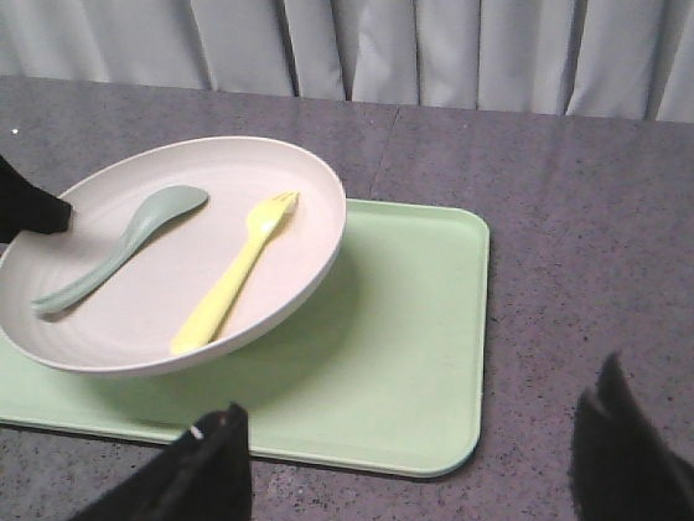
Considering only straight-line distance, is the plate at [117, 334] within 82 cm of the gripper's fingertips? True or false?
Answer:
True
Which side should the gripper move toward to increase its distance from the fork at [205, 319]?
Answer:
right
